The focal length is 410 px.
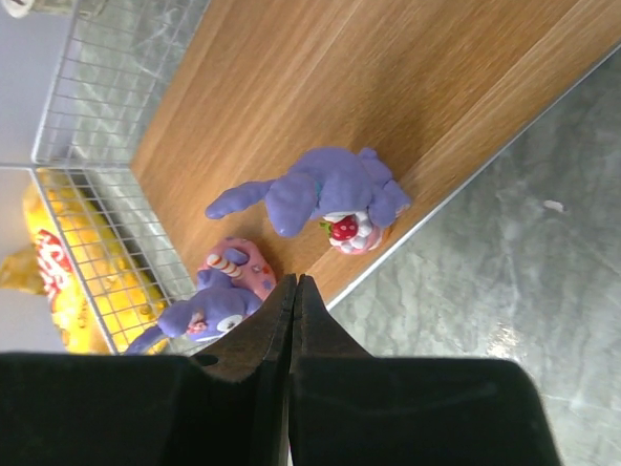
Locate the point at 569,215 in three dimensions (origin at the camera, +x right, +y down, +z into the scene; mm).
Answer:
(105, -7, 165)

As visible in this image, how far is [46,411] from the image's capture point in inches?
1.21

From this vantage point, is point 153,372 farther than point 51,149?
No

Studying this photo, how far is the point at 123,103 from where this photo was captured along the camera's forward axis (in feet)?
1.144

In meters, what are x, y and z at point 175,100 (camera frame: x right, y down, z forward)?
(-0.095, -0.093, 0.290)

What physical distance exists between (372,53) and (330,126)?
40mm

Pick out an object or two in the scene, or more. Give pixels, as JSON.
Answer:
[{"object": "yellow chip bag", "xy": [72, 291]}]

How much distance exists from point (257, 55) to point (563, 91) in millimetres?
161

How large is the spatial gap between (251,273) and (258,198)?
0.315ft

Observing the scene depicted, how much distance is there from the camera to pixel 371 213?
0.575 ft

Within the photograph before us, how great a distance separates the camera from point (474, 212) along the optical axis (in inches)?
7.41

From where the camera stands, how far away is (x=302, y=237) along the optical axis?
0.770 ft

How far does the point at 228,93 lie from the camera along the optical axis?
25.8 cm

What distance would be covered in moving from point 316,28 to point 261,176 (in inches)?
3.40

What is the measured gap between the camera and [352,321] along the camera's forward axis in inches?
9.27

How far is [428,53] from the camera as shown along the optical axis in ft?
0.590

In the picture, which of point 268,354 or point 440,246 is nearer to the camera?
point 268,354

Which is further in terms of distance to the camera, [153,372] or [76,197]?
[76,197]
